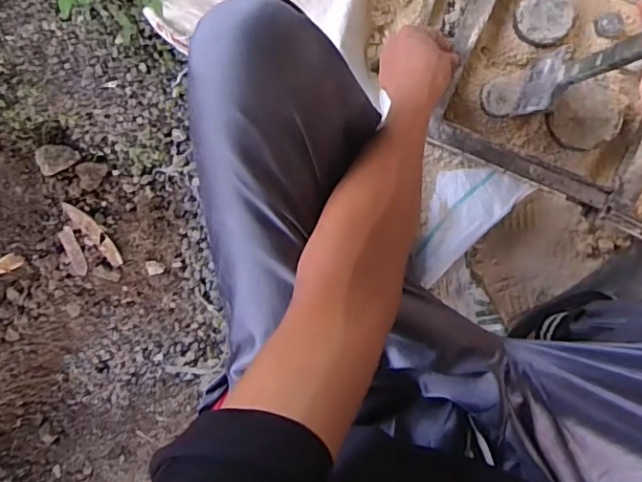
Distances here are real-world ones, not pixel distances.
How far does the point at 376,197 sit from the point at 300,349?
0.12m

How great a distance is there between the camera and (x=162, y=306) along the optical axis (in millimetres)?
792

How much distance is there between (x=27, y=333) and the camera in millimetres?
808

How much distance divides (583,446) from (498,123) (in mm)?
347

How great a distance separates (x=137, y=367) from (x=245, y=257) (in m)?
0.50

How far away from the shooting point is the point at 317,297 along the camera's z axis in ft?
1.03

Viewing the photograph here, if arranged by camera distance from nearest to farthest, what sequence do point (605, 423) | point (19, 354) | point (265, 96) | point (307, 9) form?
1. point (265, 96)
2. point (605, 423)
3. point (307, 9)
4. point (19, 354)

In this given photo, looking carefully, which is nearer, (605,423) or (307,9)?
(605,423)

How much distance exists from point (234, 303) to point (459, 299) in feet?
1.33

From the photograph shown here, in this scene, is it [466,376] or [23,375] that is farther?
[23,375]

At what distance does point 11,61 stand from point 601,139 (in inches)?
29.84

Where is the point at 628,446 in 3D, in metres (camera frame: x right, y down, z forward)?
(0.209, 0.138, 0.397)

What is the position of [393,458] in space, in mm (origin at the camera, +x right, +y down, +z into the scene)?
(44, 135, 358)

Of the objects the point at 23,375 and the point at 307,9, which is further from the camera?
the point at 23,375

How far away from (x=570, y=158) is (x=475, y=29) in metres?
0.18

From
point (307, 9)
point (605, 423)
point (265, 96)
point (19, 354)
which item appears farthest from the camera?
point (19, 354)

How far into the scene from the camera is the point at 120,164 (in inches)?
29.51

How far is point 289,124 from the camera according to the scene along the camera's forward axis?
35.0 cm

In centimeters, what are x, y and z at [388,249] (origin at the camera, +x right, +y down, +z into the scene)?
(4.3, 0.4, 35.1)

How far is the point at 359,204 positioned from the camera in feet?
1.17

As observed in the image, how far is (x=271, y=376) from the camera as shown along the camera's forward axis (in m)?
0.28

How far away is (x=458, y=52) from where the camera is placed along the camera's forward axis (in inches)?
23.01

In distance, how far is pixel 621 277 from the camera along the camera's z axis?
0.66m
